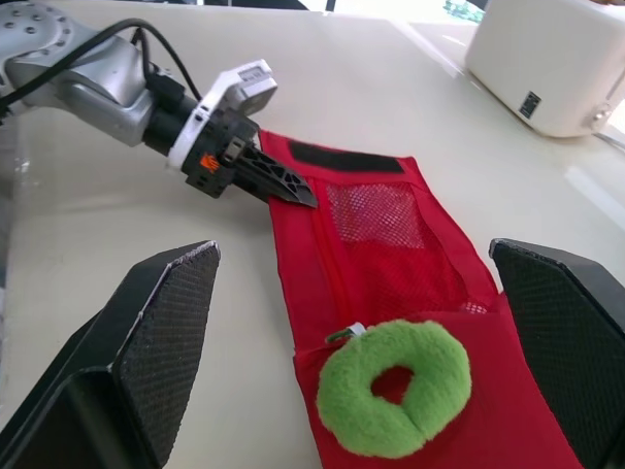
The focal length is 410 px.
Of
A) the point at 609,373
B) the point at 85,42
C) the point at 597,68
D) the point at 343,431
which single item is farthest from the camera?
the point at 597,68

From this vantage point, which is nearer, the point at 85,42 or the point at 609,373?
the point at 609,373

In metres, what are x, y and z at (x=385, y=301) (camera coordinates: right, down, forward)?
(0.053, 0.049, 0.298)

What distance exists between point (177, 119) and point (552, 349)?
0.287 m

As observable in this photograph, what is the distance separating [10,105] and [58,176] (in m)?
0.075

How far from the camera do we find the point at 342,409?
194mm

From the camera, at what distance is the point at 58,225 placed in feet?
0.997

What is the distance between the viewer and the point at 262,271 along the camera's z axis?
30.9 centimetres

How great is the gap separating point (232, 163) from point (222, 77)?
71 millimetres

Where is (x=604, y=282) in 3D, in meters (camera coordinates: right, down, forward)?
(0.051, 0.008, 0.070)

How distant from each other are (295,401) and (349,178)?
0.698 feet

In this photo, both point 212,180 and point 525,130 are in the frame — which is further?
point 525,130

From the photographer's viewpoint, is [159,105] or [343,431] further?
[159,105]

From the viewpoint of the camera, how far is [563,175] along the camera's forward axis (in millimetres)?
486

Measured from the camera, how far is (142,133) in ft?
0.991

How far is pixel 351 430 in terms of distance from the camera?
0.629 feet

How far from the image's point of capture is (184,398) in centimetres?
7.7

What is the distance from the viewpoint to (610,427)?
6.3cm

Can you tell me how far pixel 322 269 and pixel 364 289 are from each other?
3.5cm

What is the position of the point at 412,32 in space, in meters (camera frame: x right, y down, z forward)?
(0.175, -0.357, 0.709)

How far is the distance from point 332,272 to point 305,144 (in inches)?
6.36

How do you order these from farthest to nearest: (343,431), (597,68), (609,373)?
(597,68) > (343,431) > (609,373)

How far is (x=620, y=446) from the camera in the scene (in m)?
0.062
